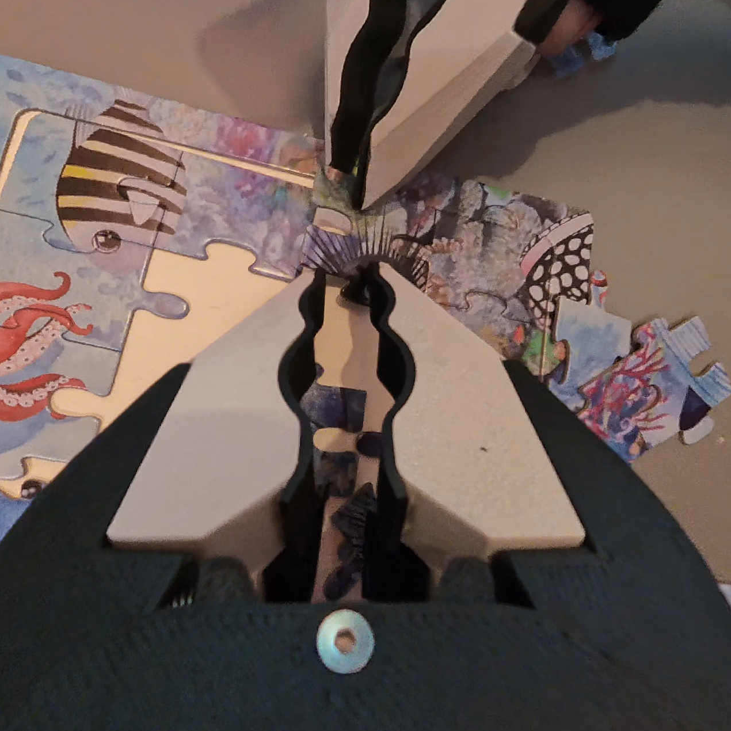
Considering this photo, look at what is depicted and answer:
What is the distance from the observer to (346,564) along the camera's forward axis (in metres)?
0.153

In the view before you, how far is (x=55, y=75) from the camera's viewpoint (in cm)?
13.7

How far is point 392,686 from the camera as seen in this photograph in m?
0.050

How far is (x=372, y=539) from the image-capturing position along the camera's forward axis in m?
0.155

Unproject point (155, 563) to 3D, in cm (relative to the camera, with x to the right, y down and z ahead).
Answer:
(-2.8, 2.5, 6.2)

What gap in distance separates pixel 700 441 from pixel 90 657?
0.206m

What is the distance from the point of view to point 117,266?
0.459 feet

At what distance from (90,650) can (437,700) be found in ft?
0.118

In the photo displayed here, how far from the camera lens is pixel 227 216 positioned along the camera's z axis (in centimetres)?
14.8

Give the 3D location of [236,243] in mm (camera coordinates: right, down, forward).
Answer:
(-43, -41, 148)

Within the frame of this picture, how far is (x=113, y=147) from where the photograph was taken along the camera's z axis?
141 millimetres

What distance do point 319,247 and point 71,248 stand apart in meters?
0.077

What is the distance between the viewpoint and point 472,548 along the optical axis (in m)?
0.067

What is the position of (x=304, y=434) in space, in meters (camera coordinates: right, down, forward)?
(-0.011, 0.011, 0.080)

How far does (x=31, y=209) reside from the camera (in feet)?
0.442
